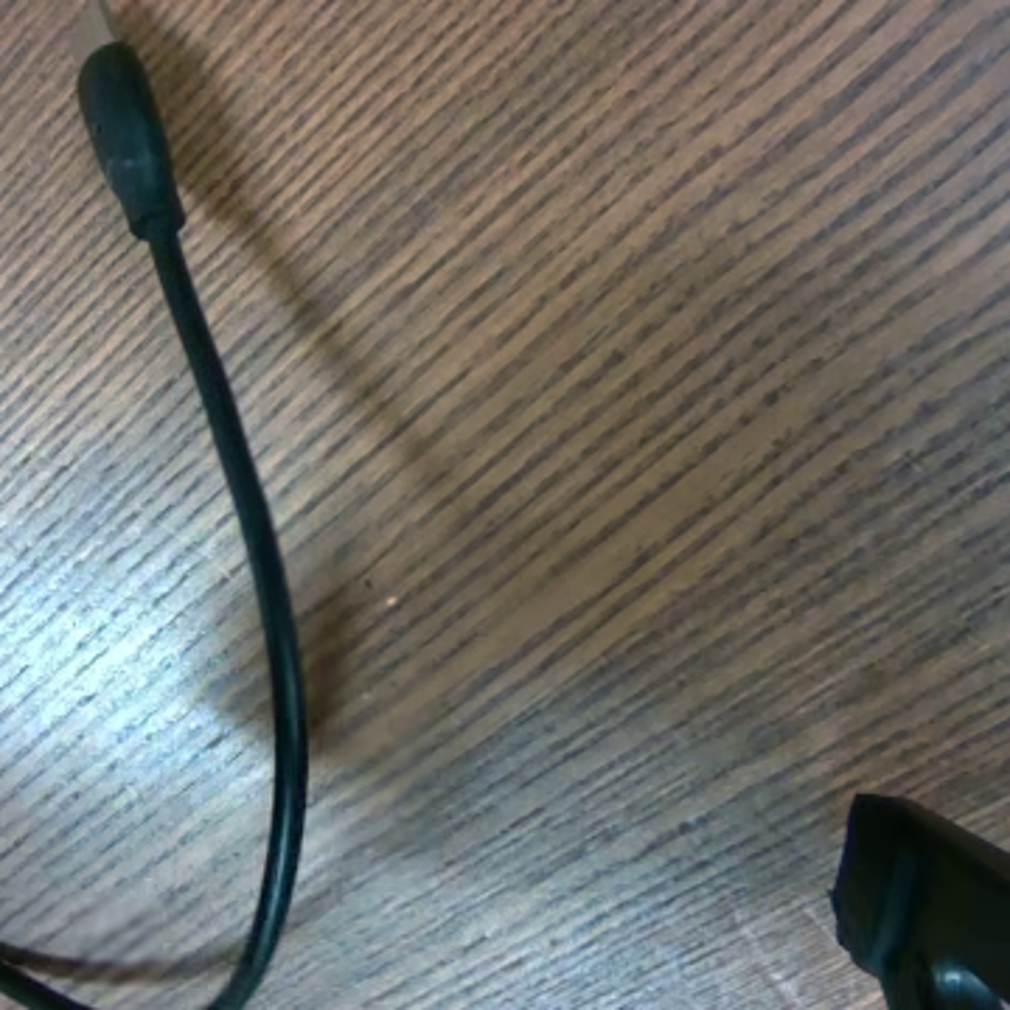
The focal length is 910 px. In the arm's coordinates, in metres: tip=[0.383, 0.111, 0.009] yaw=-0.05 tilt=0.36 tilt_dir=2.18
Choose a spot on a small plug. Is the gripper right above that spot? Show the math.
Small plug: pixel (116, 99)
Going straight down, the gripper lands at: (458, 761)
Error right in the picture ≈ -0.039 m
Error up in the picture ≈ 0.079 m
Picture right, in the arm's axes = (cos(yaw), sin(yaw)) = (cos(-0.05), sin(-0.05)) = (0.999, -0.050)
Picture up, in the arm's axes = (-sin(yaw), cos(yaw)) = (0.050, 0.999)
Move = error right × picture right + error up × picture up = -0.039 × (0.999, -0.050) + 0.079 × (0.050, 0.999) = (-0.035, 0.081) m
Target = tip + move = (0.383, 0.111) + (-0.035, 0.081) = (0.348, 0.192) m
Length of the move = √((-0.035)² + 0.081²) = 0.088 m
Lined up (within 0.02 m)? 0.088 ≥ 0.02, so no
